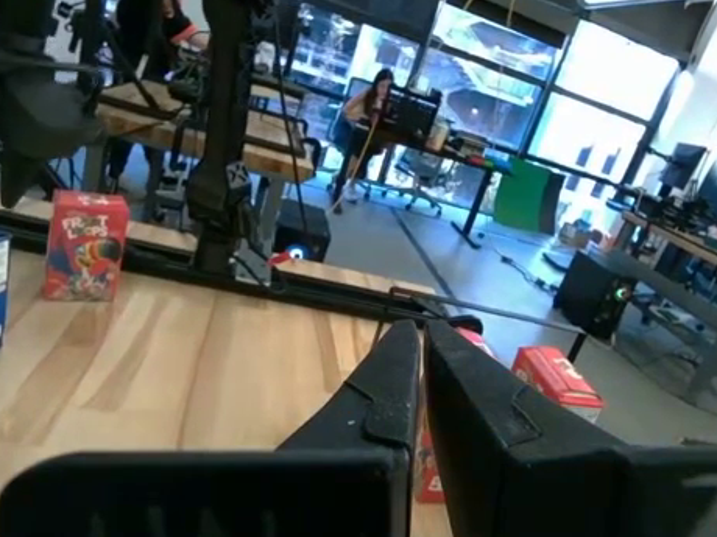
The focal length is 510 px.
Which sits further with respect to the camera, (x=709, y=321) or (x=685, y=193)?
(x=685, y=193)

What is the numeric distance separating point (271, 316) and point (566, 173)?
4.79m

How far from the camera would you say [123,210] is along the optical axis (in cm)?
58.3

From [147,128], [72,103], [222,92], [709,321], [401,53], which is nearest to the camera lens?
[72,103]

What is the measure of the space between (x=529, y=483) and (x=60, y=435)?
46.7cm

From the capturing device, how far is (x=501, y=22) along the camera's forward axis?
4.53 m

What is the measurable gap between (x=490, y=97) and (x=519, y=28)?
654 millimetres

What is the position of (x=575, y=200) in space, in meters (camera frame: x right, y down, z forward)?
(2.143, -0.676, 4.869)

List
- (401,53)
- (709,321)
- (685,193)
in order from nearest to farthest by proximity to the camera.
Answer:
1. (709,321)
2. (685,193)
3. (401,53)

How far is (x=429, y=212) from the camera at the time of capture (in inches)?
199.55

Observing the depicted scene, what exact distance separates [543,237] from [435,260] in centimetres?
150.6

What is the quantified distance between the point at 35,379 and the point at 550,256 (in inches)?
175.80

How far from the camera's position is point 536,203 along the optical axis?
4657 mm

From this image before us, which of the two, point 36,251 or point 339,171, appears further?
point 339,171

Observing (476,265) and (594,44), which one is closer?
(476,265)

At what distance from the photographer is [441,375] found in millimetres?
85

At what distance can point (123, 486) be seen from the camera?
1.36 inches

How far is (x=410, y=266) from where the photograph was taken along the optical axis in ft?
11.51

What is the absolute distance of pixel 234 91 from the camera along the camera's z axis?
0.61 m

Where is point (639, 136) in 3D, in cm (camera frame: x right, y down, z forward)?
(279.3, -131.5, 484.8)

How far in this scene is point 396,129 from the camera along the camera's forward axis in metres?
4.08

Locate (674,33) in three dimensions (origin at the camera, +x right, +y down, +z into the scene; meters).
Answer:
(2.990, -2.229, 4.579)

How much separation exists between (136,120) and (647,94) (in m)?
4.92
